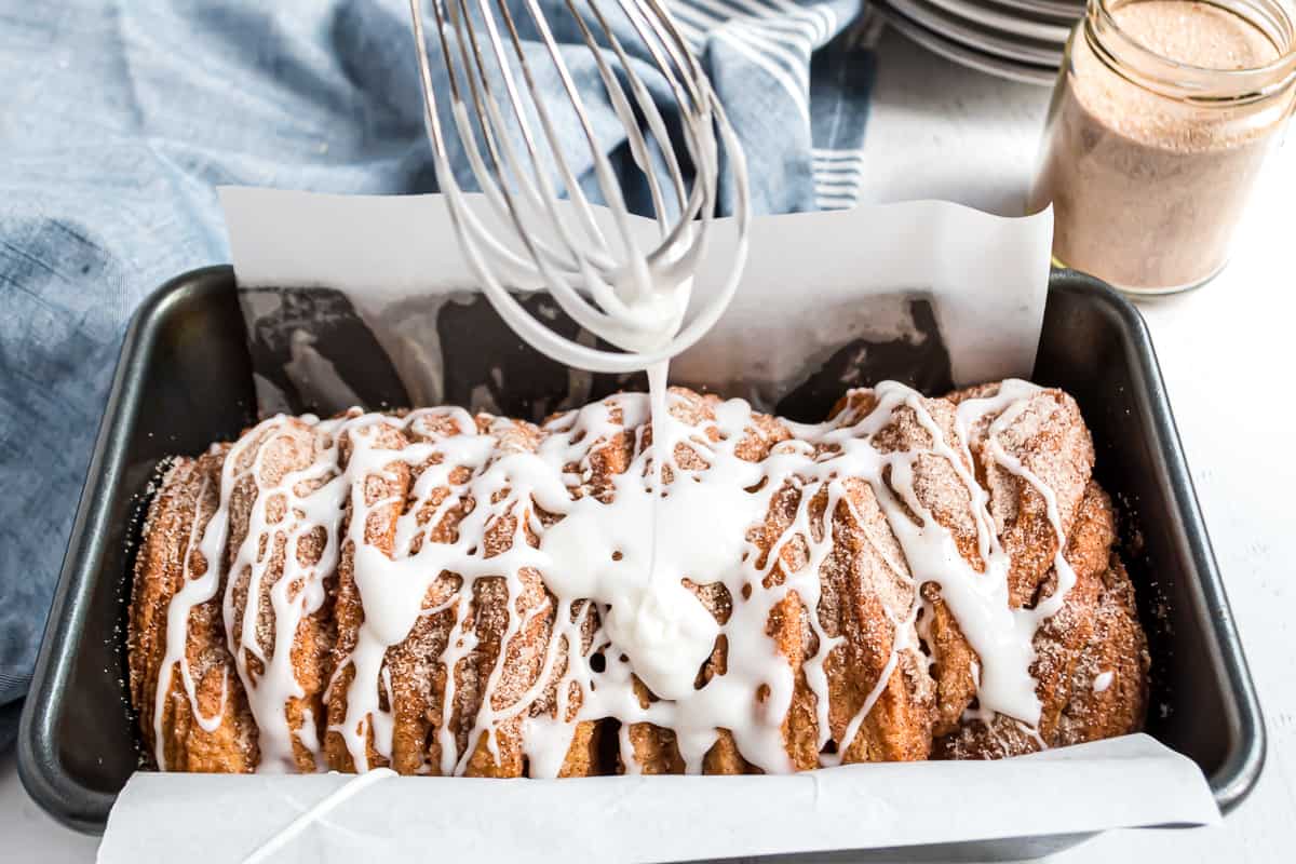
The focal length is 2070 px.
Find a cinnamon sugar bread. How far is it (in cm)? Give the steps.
Pixel: (635, 591)
Edge pixels: (137, 606), (1125, 576)
Apparent size = sqrt((1125 - 137)^2 + (606 - 576)^2) = 988 px
Real size ≈ 21.1 cm
Distance from the camera = focal length * real size / apparent size = 2070 * 21.1 / 988 = 44.2 cm
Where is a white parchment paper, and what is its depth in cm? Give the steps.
Pixel: (746, 343)
Edge pixels: (234, 266), (1044, 292)
Apparent size = sqrt((1044 - 234)^2 + (292 - 266)^2) = 810 px
Real size ≈ 19.2 cm
Distance from the camera = focal length * real size / apparent size = 2070 * 19.2 / 810 = 49.1 cm
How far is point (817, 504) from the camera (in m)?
0.452
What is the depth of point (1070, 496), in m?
0.452
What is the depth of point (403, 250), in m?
0.492
